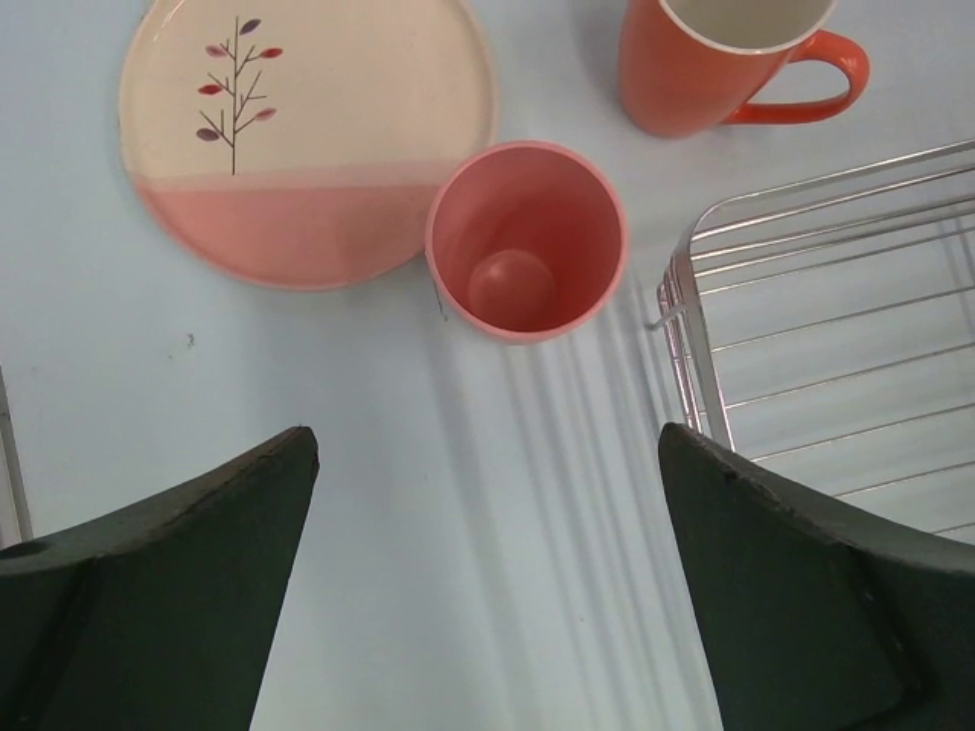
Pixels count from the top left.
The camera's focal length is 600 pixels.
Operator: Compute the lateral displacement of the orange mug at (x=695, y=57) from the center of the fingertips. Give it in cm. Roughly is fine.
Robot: Right: 9 centimeters.
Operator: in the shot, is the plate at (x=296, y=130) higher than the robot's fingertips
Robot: Yes.
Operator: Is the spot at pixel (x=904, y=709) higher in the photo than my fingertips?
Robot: No.
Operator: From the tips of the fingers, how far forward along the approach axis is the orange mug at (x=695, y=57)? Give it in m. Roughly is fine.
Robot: 0.18 meters.
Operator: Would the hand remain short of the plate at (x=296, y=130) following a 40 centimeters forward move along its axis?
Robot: No.
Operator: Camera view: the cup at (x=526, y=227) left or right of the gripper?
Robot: Right.
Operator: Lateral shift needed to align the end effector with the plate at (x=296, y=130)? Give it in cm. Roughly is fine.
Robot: Left: 11 centimeters.
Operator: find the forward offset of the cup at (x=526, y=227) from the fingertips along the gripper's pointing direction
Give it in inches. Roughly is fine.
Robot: 7 inches.
